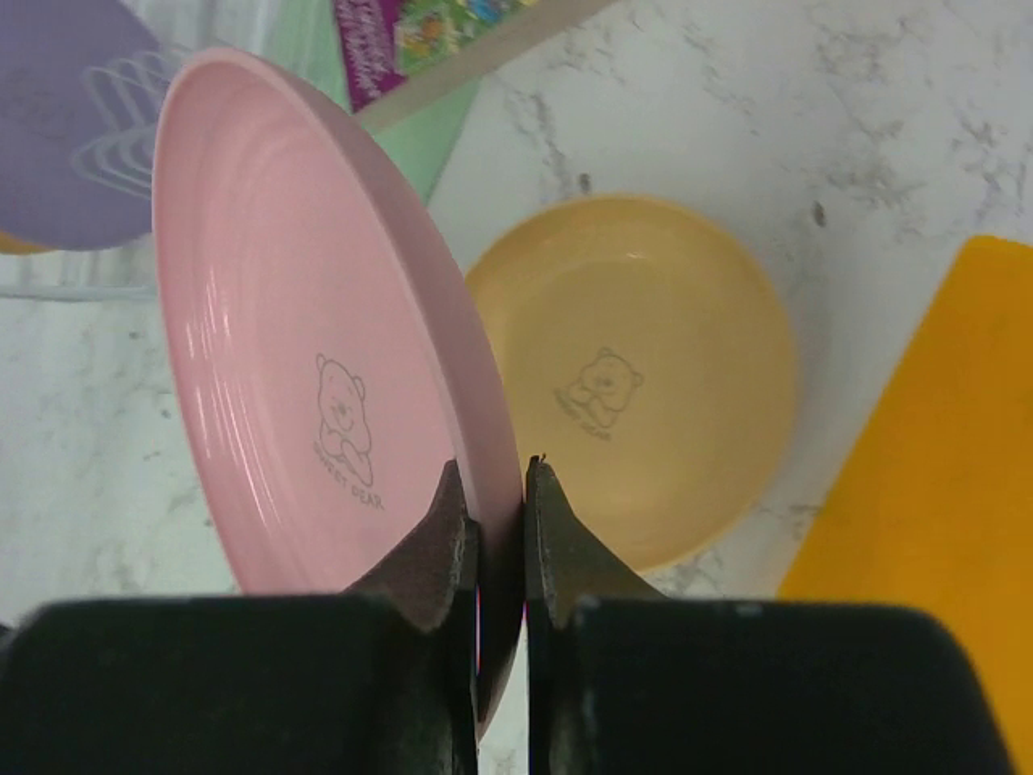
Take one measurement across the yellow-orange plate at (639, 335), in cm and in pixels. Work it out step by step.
Actual size: about 18.5 cm
Opposite edges: (595, 198), (703, 544)
Size in the image = sqrt((703 - 595)^2 + (544 - 198)^2) = 362 px
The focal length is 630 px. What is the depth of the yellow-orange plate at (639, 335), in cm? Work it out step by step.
Distance = focal length * actual size / size in the image = 630 * 18.5 / 362 = 32.2 cm
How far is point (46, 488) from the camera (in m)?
0.579
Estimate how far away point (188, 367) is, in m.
0.243
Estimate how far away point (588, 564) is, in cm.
8.6
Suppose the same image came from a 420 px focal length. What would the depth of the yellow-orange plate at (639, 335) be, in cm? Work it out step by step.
Distance = focal length * actual size / size in the image = 420 * 18.5 / 362 = 21.5 cm
